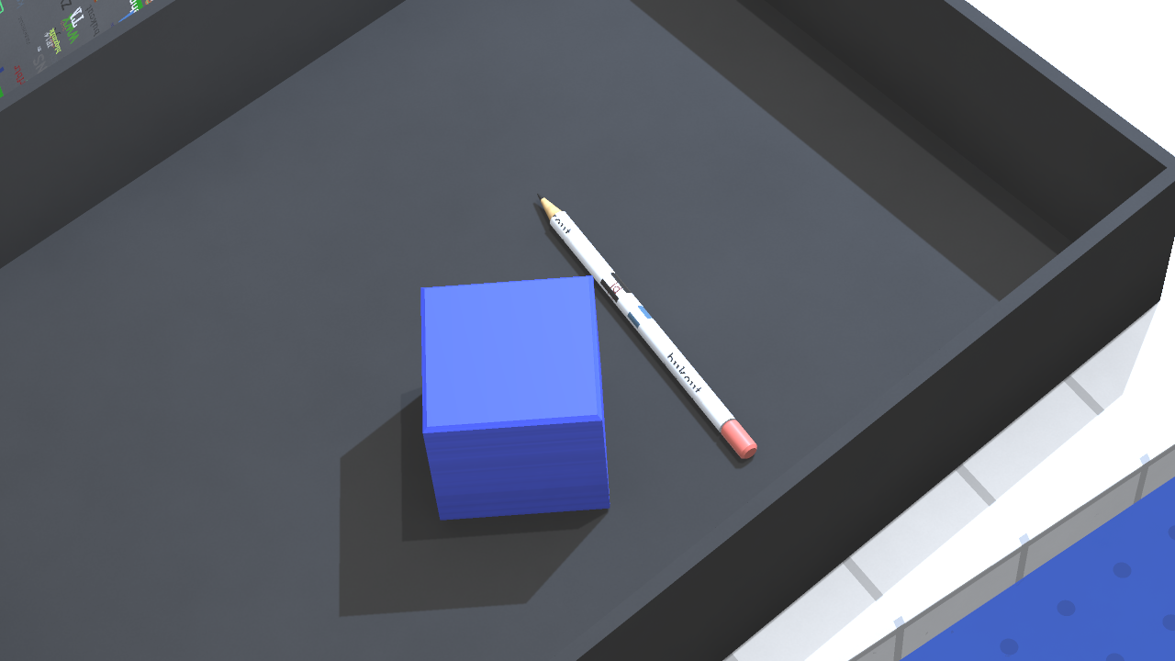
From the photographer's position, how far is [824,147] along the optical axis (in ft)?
3.055

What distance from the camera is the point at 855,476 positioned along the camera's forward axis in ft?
2.606

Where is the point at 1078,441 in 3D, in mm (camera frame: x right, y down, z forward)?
(167, 38, 857)

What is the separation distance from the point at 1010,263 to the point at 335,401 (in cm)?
24.4

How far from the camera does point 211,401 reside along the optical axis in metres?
0.881

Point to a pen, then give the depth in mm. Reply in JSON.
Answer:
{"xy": [651, 331], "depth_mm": 880}

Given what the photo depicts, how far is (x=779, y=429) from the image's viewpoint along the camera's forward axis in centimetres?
86.2

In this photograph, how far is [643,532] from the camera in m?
0.842

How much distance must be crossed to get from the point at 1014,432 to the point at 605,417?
0.460 feet

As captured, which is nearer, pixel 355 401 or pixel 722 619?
pixel 722 619

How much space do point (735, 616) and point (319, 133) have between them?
0.267 metres

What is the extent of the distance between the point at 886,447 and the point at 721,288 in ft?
0.401

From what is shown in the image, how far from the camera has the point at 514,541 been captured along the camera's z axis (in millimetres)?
842

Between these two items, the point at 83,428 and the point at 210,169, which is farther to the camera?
the point at 210,169

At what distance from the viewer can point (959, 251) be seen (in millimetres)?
901

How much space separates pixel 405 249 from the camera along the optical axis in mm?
915

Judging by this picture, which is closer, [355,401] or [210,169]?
[355,401]

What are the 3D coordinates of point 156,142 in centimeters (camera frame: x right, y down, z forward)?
(-16.0, -7.0, 93.5)
